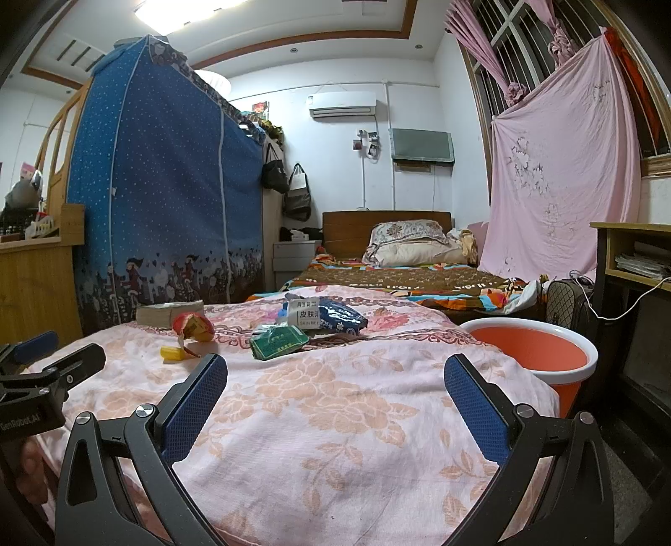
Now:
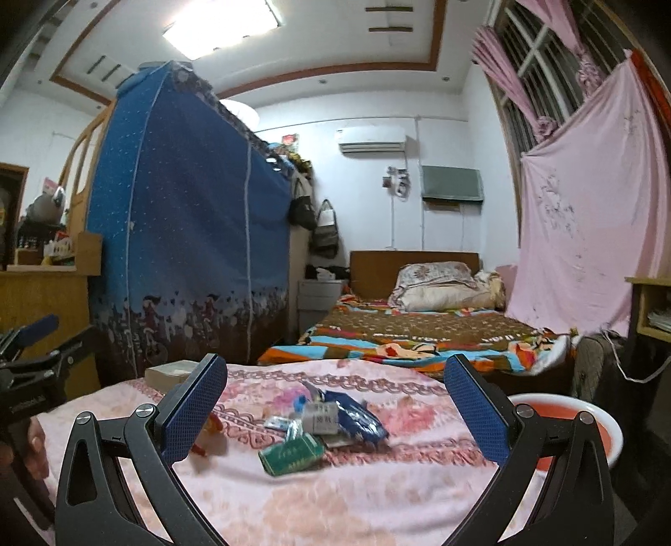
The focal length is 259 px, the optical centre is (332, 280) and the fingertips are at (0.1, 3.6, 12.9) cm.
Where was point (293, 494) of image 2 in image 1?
[283, 369]
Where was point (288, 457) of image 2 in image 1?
[276, 342]
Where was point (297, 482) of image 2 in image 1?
[286, 361]
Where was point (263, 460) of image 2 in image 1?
[254, 346]
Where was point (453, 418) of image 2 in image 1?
[425, 319]
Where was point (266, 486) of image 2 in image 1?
[257, 369]
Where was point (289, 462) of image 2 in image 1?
[278, 346]
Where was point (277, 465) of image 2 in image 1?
[267, 349]
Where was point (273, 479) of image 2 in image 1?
[263, 362]
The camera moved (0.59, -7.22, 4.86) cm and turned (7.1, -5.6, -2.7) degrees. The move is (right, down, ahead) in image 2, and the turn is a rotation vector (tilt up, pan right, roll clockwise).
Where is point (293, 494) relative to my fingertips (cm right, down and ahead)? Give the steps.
In image 1: (283, 369)
Lens distortion: too large to triangulate
Depth ≈ 15.3 cm
Right of the camera ≈ -3.1 cm
Down from the camera ≈ 17.2 cm
From the fingertips = (right, down, depth) - fingertips = (-3.1, 17.2, 15.3) - (0.1, 3.6, 12.9) = (-3.2, 13.6, 2.4) cm
Between the fingers? no
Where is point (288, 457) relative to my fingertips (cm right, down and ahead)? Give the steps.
In image 1: (276, 342)
Lens distortion: too large to triangulate
Depth ≈ 19.4 cm
Right of the camera ≈ -4.0 cm
Down from the camera ≈ 16.2 cm
From the fingertips = (right, down, depth) - fingertips = (-4.0, 16.2, 19.4) - (0.1, 3.6, 12.9) = (-4.1, 12.6, 6.5) cm
Between the fingers? no
